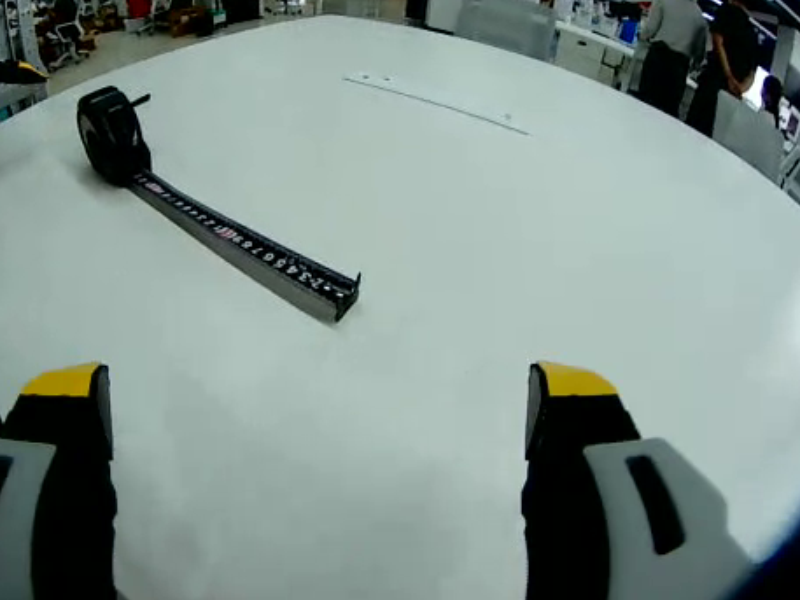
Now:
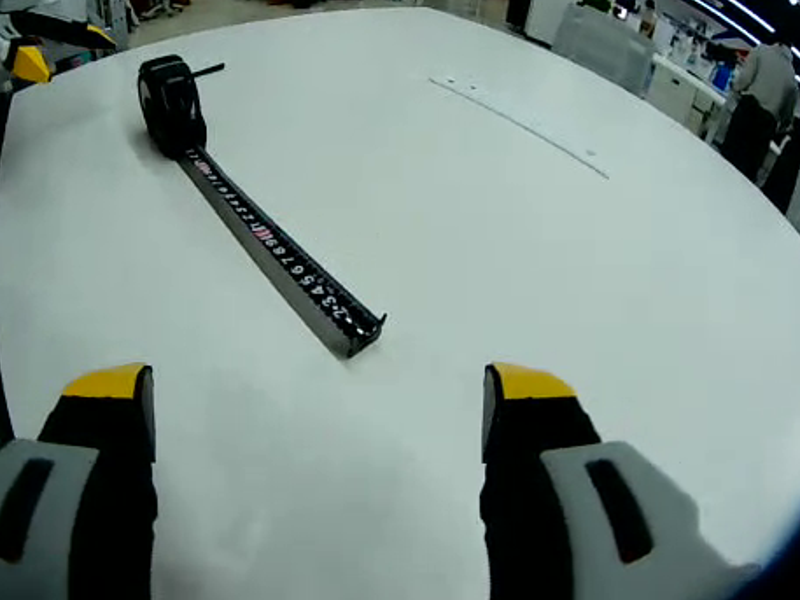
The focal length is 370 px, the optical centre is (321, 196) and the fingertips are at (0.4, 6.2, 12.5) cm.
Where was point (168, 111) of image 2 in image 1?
[112, 140]
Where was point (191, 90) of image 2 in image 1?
[131, 117]
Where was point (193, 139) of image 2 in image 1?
[138, 164]
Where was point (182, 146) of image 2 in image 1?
[129, 172]
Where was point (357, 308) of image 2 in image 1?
[332, 276]
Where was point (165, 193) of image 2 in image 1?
[119, 217]
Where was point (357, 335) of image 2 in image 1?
[339, 299]
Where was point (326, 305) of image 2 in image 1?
[303, 280]
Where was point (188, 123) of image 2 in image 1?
[131, 150]
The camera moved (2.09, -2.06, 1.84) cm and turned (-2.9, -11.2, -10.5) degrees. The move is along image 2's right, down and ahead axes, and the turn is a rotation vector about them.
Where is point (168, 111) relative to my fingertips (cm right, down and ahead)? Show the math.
Same point in image 1: (112, 140)
Lens distortion: too large to triangulate
Estimated depth ≈ 30.2 cm
Right of the camera ≈ -13.4 cm
Down from the camera ≈ -7.6 cm
From the fingertips = (right, down, depth) - fingertips = (-13.4, -7.6, 30.2) - (0.4, 6.2, 12.5) = (-13.8, -13.8, 17.7) cm
Is that point where the fingertips would close? no
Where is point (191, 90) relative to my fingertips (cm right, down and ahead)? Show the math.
Same point in image 1: (131, 117)
Lens distortion: too large to triangulate
Estimated depth ≈ 30.8 cm
Right of the camera ≈ -11.6 cm
Down from the camera ≈ -9.6 cm
From the fingertips = (right, down, depth) - fingertips = (-11.6, -9.6, 30.8) - (0.4, 6.2, 12.5) = (-12.0, -15.8, 18.3) cm
Is that point where the fingertips would close? no
